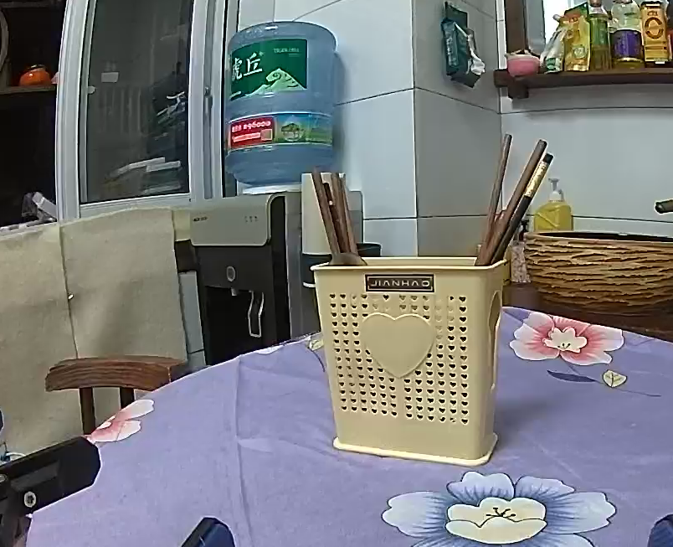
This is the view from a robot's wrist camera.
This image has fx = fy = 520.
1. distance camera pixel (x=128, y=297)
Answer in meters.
1.178
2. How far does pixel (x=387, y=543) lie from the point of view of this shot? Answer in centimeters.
28.1
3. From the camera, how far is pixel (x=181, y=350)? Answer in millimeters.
1281
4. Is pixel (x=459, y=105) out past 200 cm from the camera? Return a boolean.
False
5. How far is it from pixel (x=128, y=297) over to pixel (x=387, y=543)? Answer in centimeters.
105.0
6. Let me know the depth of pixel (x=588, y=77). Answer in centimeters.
112.2
